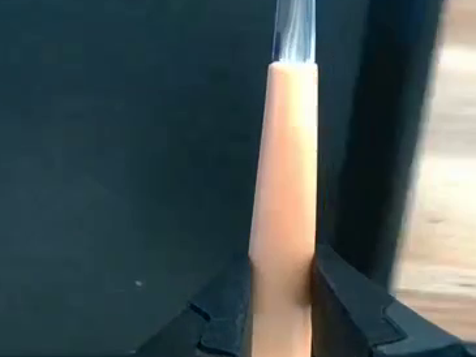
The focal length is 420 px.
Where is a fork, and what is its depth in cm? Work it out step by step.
Pixel: (288, 155)
Endpoints: (256, 193), (316, 195)
Size in the image = √((316 - 256)² + (195 - 193)²) = 60 px
Physical size ≈ 1.4 cm
Distance from the camera = focal length · physical size / size in the image = 420 · 1.4 / 60 = 9.8 cm
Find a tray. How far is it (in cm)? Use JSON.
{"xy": [47, 155], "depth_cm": 17.2}
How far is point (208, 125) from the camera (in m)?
0.17
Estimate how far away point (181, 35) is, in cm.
16.4
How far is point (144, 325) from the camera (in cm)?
18.5
